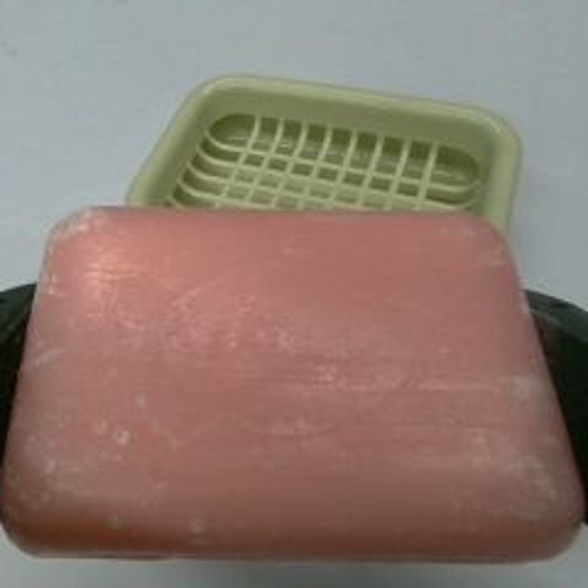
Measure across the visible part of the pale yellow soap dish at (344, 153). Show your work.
Physical span ≈ 12.1 cm
Edge pixels: (162, 138), (519, 164)
Span in the image = √((519 − 162)² + (164 − 138)²) = 358 px
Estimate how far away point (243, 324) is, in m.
0.073
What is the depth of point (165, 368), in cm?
7.0
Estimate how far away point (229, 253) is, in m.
0.080
